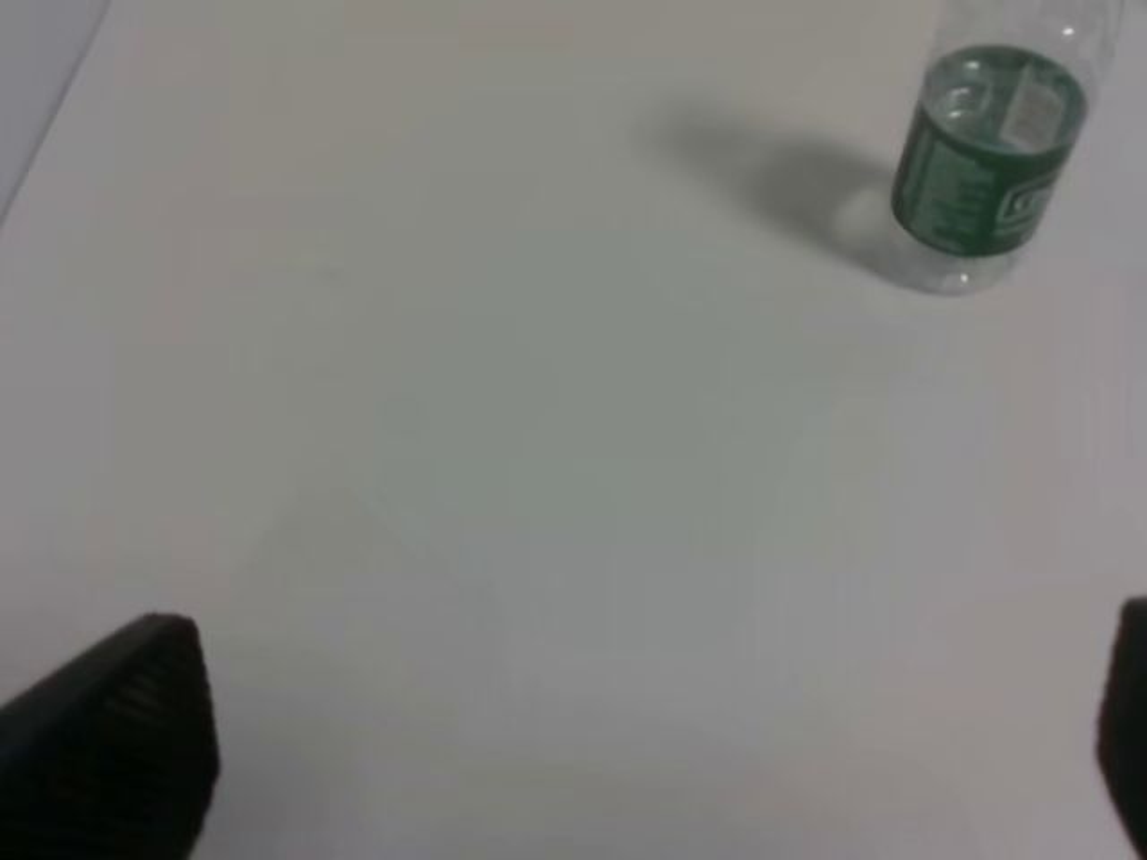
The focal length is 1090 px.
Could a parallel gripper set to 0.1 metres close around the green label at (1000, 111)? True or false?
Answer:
true
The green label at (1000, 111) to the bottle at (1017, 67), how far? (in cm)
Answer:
1.5 centimetres
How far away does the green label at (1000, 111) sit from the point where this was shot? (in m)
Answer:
0.381 metres
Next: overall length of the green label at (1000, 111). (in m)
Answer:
0.079 metres
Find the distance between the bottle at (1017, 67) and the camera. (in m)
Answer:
0.375 metres
